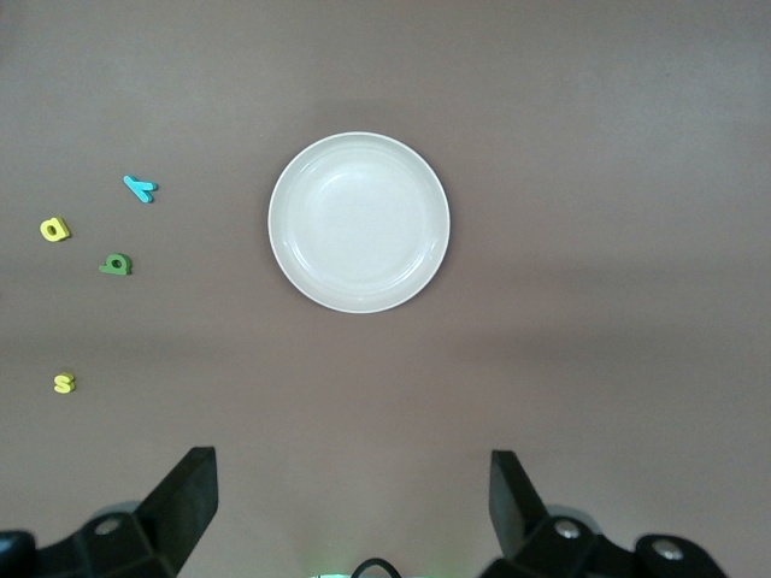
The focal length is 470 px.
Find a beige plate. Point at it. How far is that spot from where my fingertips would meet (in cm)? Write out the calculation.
Where the fingertips would meet: at (357, 460), depth ≈ 16.4 cm
Beige plate: at (360, 223), depth ≈ 52.6 cm
Ahead = object depth − fingertip depth = 52.6 − 16.4 = 36.2 cm
Right of the fingertips ≈ -2.1 cm
Down from the fingertips ≈ -13.6 cm
Straight-line distance = √(ahead² + right² + down²) = √(36.2² + (-2.1)² + (-13.6)²) = 38.7 cm
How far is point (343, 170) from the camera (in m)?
0.510
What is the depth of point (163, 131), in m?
0.507
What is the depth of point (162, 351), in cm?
57.6
